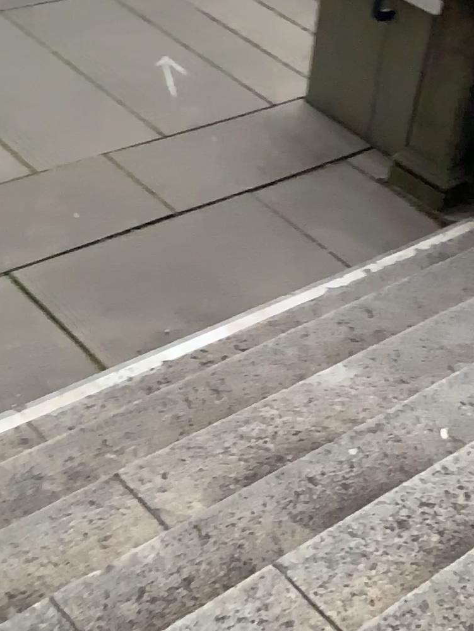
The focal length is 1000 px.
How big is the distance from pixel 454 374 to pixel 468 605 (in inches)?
51.2

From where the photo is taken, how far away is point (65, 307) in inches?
162

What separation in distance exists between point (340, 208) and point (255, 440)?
7.08 ft

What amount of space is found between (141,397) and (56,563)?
0.96m

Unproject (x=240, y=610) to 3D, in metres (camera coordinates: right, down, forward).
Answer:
(0.01, 0.65, 2.17)

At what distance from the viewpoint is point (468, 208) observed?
480 cm

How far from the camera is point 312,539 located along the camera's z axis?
2.43m

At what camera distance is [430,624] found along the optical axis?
2021mm

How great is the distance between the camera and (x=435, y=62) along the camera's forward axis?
470 cm

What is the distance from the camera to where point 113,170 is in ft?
16.3

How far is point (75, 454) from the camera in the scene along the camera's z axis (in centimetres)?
311

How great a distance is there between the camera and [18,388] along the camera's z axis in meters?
3.69

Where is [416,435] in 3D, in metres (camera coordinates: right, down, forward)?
(0.53, 0.35, 2.92)

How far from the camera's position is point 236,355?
12.0 ft

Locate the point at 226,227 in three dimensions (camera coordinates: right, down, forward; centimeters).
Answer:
(-5, -41, 469)
